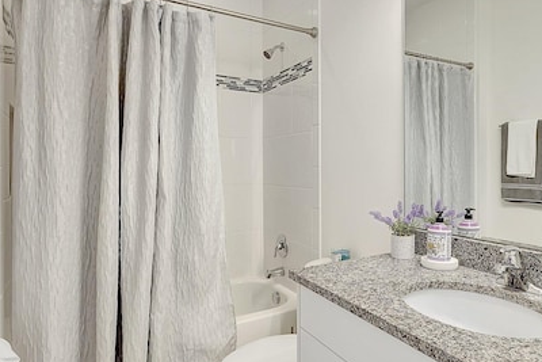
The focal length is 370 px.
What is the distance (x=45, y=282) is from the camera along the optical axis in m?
1.59

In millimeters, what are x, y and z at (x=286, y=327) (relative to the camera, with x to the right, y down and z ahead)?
(98, 791, 2062)

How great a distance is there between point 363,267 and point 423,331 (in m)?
0.50

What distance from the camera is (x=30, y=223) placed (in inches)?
61.8

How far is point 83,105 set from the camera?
169 cm

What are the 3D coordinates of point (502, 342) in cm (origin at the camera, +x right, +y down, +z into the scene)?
(46, 32, 70)

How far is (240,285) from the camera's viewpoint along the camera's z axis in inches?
103

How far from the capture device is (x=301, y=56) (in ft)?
7.20

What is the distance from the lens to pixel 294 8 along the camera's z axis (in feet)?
7.44

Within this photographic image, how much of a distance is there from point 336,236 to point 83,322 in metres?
1.20

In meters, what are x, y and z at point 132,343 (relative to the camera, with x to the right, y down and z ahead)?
(-0.58, 0.69, 1.70)

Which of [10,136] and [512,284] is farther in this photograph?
[10,136]

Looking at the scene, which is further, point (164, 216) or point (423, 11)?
point (164, 216)

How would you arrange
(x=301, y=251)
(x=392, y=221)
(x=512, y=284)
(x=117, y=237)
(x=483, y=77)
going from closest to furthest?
(x=512, y=284) → (x=483, y=77) → (x=392, y=221) → (x=117, y=237) → (x=301, y=251)

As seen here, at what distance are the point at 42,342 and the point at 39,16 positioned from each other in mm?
1296

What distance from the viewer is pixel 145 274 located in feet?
5.57

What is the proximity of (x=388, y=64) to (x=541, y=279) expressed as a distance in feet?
3.24

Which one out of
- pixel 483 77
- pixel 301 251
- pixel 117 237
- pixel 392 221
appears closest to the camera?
pixel 483 77

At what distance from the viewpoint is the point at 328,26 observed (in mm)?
1936

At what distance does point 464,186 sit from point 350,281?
54cm

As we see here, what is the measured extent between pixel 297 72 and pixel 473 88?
1210 millimetres

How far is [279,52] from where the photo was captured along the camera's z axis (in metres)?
2.45

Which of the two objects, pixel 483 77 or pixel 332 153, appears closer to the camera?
pixel 483 77
